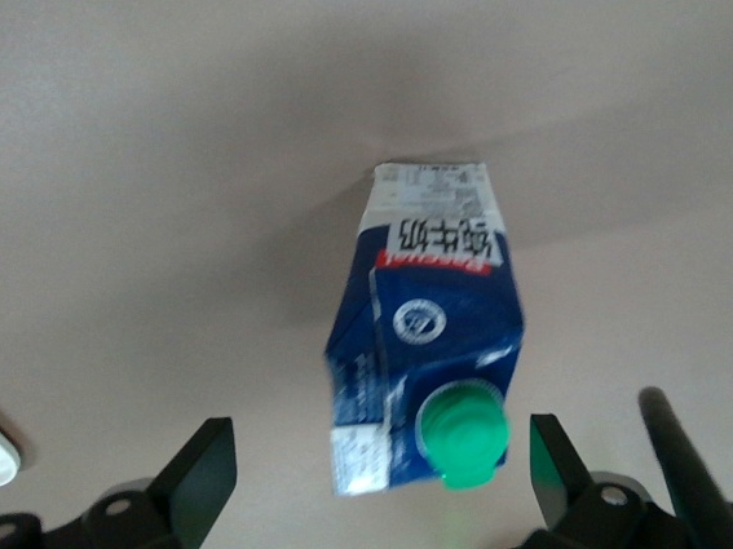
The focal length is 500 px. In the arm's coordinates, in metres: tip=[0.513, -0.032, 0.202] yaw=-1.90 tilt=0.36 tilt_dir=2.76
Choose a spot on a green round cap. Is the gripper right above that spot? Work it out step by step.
Green round cap: at (466, 432)
Going straight down, the gripper lands at: (384, 400)
Gap right in the image ≈ 0.028 m
Gap up in the image ≈ -0.008 m
Image right, in the arm's axes = (cos(yaw), sin(yaw)) = (cos(-1.90), sin(-1.90)) = (-0.323, -0.946)
Image up, in the arm's axes = (-sin(yaw), cos(yaw)) = (0.946, -0.323)
Move = gap right × image right + gap up × image up = 0.028 × (-0.323, -0.946) + (-0.008) × (0.946, -0.323) = (-0.017, -0.024) m
Goal = tip + move = (0.513, -0.032) + (-0.017, -0.024) = (0.496, -0.056) m
Distance to move = √((-0.017)² + (-0.024)²) = 0.029 m
Lined up (within 0.02 m)? 0.029 ≥ 0.02, so no
